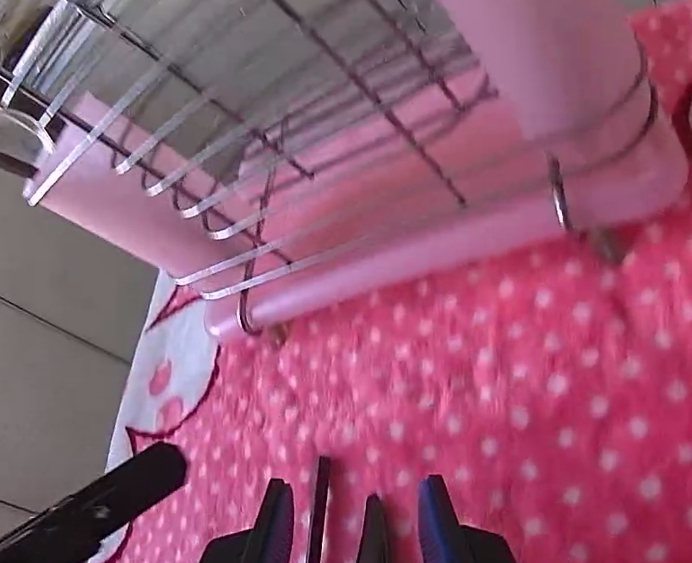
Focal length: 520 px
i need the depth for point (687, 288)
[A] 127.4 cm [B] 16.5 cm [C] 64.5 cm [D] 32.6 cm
B
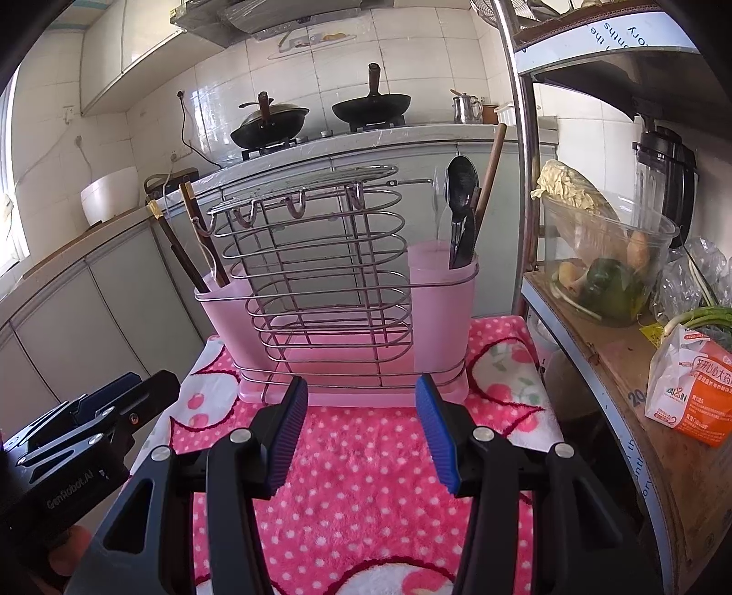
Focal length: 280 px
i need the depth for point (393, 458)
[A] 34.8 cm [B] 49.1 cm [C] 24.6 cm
C
